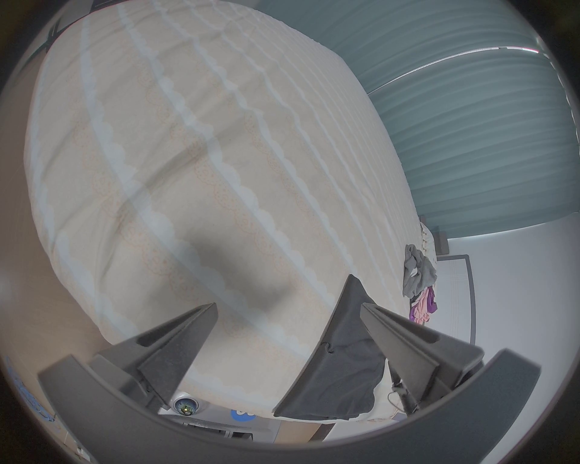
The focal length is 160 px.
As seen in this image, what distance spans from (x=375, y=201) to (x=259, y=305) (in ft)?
1.22

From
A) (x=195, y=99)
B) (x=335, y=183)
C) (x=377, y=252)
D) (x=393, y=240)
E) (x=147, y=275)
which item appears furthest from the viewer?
(x=393, y=240)

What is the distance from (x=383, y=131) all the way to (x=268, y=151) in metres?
1.02

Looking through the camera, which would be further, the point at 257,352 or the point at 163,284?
the point at 257,352

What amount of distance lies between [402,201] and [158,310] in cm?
92.0

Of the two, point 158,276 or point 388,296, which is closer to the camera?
point 158,276

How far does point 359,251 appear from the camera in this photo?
0.905ft

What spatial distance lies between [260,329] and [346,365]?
182mm

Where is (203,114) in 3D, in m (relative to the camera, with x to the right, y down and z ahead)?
(-0.087, -0.119, 0.124)

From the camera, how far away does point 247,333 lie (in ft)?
0.42

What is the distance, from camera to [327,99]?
0.31 m

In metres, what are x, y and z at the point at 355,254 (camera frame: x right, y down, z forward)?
(0.117, 0.040, 0.266)

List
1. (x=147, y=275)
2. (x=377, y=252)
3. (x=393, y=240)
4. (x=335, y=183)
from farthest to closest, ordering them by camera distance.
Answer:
(x=393, y=240) → (x=377, y=252) → (x=335, y=183) → (x=147, y=275)

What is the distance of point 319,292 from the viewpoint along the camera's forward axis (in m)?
0.20

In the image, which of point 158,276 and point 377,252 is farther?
point 377,252

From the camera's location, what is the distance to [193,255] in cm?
11.2

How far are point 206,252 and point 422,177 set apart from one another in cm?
176.8

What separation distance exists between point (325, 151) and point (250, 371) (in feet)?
1.06

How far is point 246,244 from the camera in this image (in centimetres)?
14.3

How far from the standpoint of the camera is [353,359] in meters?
0.21

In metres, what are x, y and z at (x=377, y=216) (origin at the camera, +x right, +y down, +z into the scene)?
(0.225, -0.039, 0.368)

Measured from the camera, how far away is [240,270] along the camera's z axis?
0.14 meters

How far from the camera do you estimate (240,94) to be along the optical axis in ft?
0.50
